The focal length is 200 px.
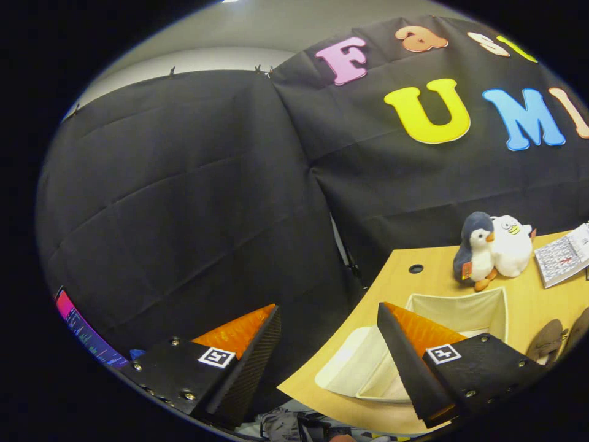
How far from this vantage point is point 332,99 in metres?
0.772

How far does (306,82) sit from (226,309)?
1.239 metres

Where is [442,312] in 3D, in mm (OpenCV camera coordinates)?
(271, 200, 267)

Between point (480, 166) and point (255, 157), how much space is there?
911 millimetres

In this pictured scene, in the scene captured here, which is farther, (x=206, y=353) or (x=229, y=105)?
(x=229, y=105)

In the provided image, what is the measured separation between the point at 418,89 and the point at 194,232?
3.444ft

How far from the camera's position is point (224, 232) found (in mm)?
713

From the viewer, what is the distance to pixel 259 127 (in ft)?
2.685

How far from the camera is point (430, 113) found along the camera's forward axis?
21.15 inches

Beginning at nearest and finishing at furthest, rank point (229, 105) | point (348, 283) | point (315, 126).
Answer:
point (229, 105), point (315, 126), point (348, 283)

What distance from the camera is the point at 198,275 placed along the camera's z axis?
24.95 inches

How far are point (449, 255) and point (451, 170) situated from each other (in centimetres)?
38.5

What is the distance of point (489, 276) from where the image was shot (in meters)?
0.335

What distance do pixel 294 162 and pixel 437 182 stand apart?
643mm

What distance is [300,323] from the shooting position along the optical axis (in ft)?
2.779

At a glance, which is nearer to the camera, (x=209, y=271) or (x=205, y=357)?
(x=205, y=357)

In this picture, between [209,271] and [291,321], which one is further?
[291,321]

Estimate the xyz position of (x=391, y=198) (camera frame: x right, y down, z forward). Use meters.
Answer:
(0.414, -0.116, 0.791)

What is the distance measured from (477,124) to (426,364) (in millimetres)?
866

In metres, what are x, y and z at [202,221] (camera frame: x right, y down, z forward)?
(-0.331, 0.001, 0.666)

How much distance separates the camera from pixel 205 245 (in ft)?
2.181

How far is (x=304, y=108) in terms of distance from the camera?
2.887ft

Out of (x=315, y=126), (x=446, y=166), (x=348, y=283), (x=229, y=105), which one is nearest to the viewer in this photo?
(x=446, y=166)
